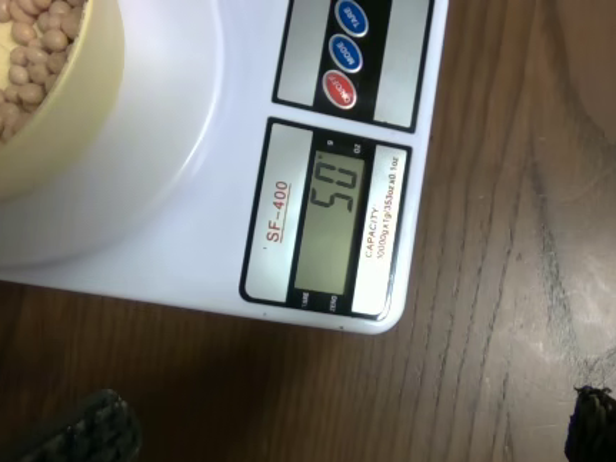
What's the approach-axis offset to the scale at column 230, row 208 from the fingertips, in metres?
0.086m

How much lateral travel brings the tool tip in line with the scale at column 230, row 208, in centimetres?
left: 4.4cm

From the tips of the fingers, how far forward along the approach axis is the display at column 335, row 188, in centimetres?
9.8cm

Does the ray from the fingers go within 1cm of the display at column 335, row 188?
no

